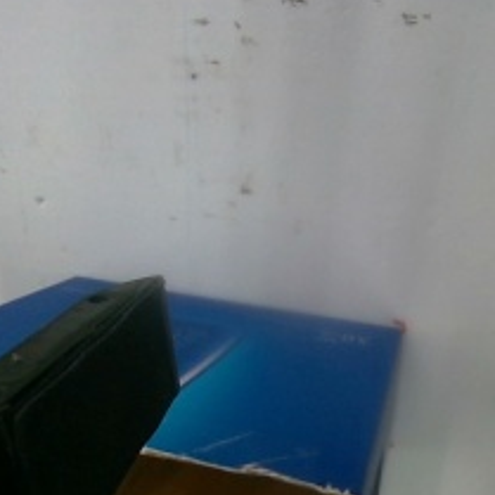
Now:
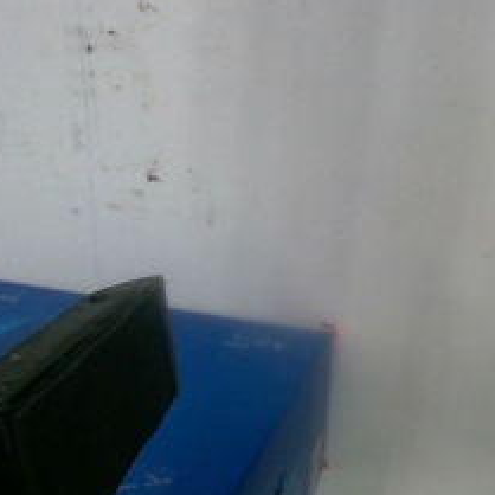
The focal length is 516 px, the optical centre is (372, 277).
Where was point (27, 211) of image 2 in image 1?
[127, 218]
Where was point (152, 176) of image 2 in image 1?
[245, 188]
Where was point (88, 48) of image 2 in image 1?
[193, 76]
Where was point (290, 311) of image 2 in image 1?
[364, 308]
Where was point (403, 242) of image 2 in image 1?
[468, 250]
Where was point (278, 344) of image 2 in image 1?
[358, 337]
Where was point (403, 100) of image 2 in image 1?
[474, 128]
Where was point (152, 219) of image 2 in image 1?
[243, 226]
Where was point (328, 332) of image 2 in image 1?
[398, 328]
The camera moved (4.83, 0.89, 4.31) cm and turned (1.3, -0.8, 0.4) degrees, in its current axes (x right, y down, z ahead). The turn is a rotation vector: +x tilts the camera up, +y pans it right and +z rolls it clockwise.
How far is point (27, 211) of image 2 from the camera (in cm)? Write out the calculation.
Match in image 1: (127, 218)
Lens distortion: small
Corrected for the turn = (127, 218) rotated by (-1.3, 0.8, -0.4) degrees = (136, 232)
Shift in x = 136 - 27 = 109 px
Pixels from centre = 136 - 372 = -236 px
Depth = (focal length * move right - pixels from centre * move ahead) / shift = (516 * 4.83 - (-236) * 4.31) / 109 = (2492.28 - (-1017.16)) / 109 = 3509.44 / 109 = 32.2 cm
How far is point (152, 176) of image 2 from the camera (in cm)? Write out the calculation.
Match in image 1: (245, 188)
Lens distortion: small
Corrected for the turn = (245, 188) rotated by (-1.3, 0.8, -0.4) degrees = (252, 201)
Shift in x = 252 - 152 = 100 px
Pixels from centre = 252 - 372 = -120 px
Depth = (focal length * move right - pixels from centre * move ahead) / shift = (516 * 4.83 - (-120) * 4.31) / 100 = (2492.28 - (-517.2)) / 100 = 3009.48 / 100 = 30.1 cm
